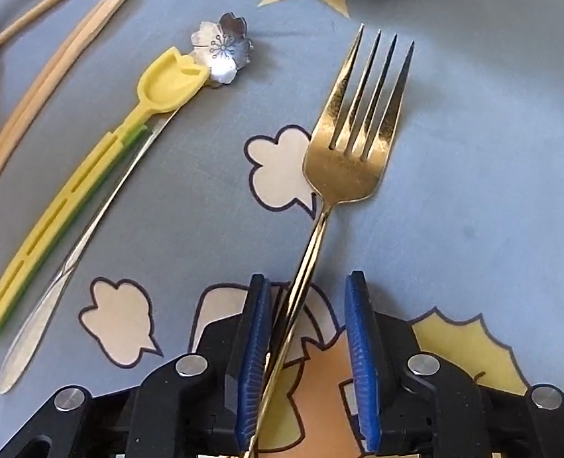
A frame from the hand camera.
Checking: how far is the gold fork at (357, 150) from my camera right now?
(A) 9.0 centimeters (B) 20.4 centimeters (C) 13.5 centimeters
C
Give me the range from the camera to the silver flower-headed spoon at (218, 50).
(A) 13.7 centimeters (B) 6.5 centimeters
A
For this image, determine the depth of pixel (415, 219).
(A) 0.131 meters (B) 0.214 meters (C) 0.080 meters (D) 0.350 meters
A
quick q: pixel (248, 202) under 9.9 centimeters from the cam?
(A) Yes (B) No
B
